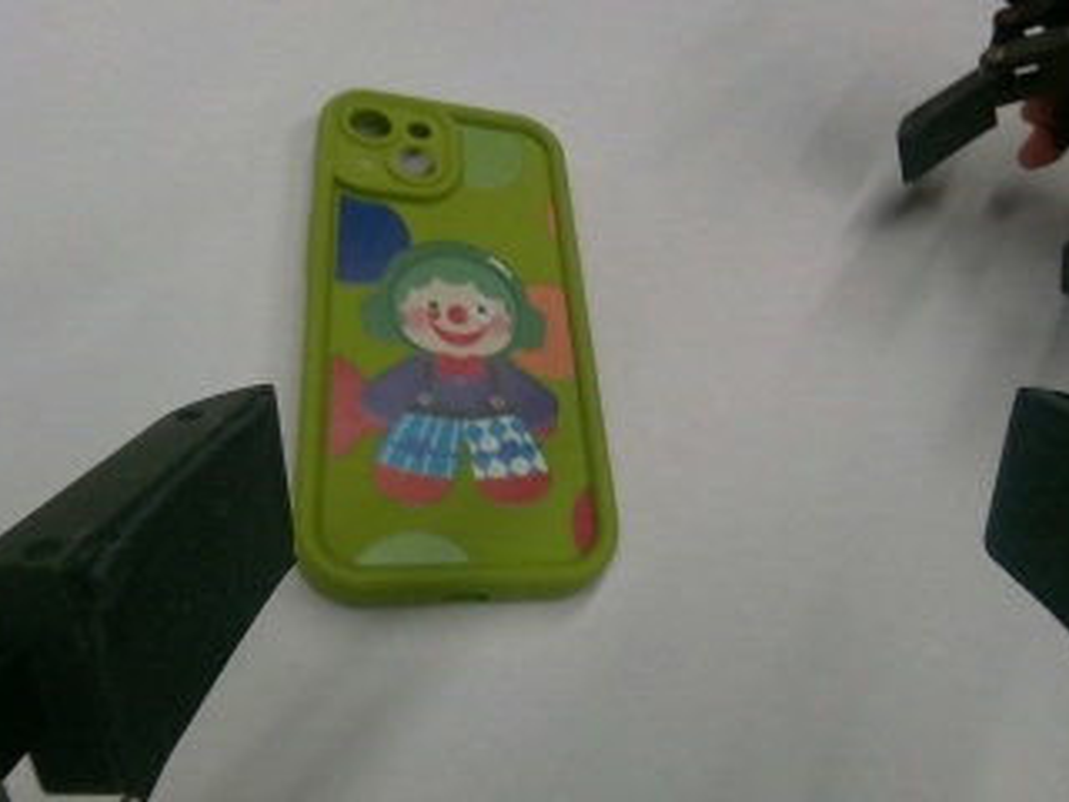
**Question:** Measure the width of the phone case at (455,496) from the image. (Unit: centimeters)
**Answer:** 7.4

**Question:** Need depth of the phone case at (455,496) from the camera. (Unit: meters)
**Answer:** 0.171

